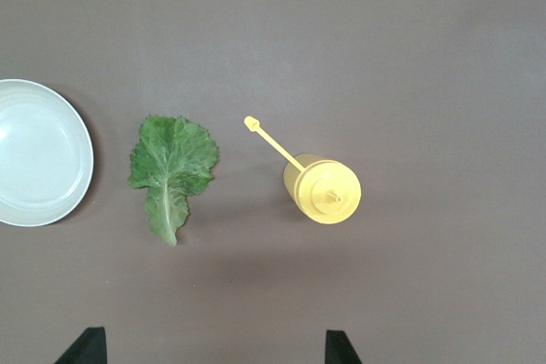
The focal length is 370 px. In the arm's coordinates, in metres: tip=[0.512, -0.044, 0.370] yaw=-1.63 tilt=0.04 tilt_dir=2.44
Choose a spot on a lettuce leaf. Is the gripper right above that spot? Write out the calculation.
Lettuce leaf: at (174, 156)
Spot straight below the gripper: (240, 206)
Error right in the image ≈ -0.086 m
Error up in the image ≈ 0.073 m
Image right, in the arm's axes = (cos(yaw), sin(yaw)) = (cos(-1.63), sin(-1.63)) = (-0.059, -0.998)
Image up, in the arm's axes = (-sin(yaw), cos(yaw)) = (0.998, -0.059)
Move = error right × image right + error up × image up = -0.086 × (-0.059, -0.998) + 0.073 × (0.998, -0.059) = (0.078, 0.082) m
Goal = tip + move = (0.512, -0.044) + (0.078, 0.082) = (0.590, 0.038) m
Length of the move = √(0.078² + 0.082²) = 0.113 m
Lined up (within 0.02 m)? 0.113 ≥ 0.02, so no
